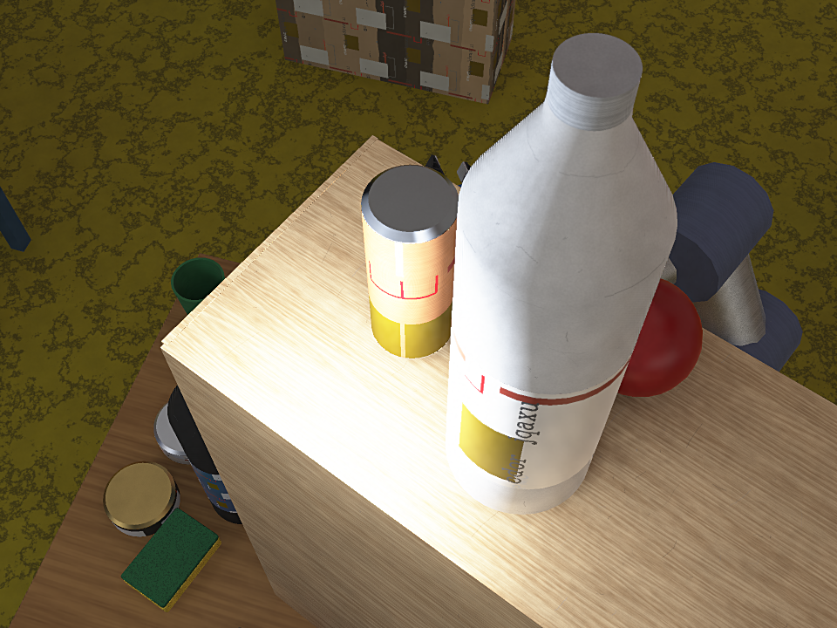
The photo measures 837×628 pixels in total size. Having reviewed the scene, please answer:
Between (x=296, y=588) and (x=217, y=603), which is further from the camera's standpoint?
(x=217, y=603)

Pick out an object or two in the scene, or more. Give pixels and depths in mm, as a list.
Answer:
- bottle (553, 281): 364 mm

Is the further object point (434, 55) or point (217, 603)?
point (434, 55)

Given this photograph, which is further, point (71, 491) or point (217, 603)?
point (71, 491)

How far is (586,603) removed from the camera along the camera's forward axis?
0.539 m

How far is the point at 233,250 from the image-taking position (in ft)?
8.179

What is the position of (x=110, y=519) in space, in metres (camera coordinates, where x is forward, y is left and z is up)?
(1.131, 0.359, -0.239)

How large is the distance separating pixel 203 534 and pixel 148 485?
0.090 meters

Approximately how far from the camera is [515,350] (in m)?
0.408

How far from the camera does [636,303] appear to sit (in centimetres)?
38.5

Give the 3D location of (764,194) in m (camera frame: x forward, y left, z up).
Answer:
(0.943, -0.336, 0.116)

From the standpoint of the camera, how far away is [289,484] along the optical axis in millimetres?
670

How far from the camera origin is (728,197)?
3.050 ft

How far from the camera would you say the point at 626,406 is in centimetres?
60.2

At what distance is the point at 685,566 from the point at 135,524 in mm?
755

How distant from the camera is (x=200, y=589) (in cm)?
112.0

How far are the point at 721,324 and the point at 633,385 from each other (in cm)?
46.8

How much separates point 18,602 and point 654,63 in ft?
7.165
